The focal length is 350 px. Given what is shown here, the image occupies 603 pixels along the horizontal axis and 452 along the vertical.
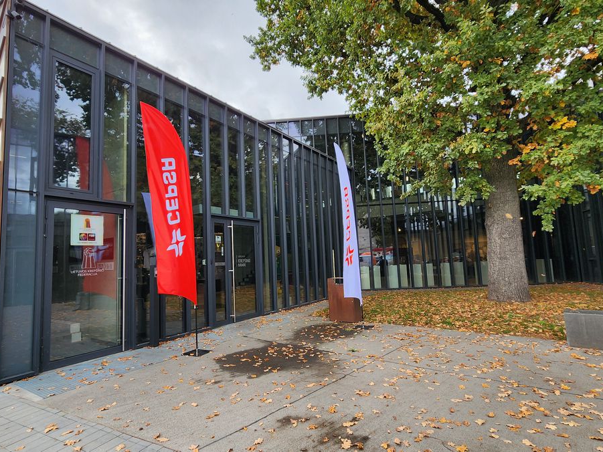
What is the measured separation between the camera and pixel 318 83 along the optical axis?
11691 mm

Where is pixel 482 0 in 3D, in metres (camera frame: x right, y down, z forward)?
(4.02, -5.03, 7.89)

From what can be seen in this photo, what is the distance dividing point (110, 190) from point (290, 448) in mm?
5604

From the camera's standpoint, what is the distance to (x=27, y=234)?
5329 millimetres

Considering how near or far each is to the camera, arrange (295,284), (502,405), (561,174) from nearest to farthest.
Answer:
(502,405), (561,174), (295,284)

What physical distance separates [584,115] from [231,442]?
31.1 ft

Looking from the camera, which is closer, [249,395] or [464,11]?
[249,395]

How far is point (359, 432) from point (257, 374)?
2.16 meters

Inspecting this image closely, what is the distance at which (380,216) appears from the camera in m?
17.2

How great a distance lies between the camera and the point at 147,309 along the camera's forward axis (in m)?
6.96

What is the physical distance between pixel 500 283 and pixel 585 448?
744cm

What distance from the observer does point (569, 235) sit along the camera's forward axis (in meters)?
16.1

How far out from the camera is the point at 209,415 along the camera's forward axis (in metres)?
3.82

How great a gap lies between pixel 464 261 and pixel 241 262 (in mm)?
11533

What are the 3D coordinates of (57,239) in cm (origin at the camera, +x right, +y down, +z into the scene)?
(-398, 21, 567)

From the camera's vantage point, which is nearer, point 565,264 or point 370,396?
point 370,396

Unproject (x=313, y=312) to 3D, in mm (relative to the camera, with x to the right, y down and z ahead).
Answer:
(356, 2590, 10517)

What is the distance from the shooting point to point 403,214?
55.9ft

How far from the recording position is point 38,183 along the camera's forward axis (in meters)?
5.49

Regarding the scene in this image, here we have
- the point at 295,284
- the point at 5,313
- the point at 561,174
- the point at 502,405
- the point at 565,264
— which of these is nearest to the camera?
the point at 502,405

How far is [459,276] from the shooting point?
651 inches

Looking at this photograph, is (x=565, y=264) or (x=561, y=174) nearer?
(x=561, y=174)

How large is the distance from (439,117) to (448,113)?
0.23m
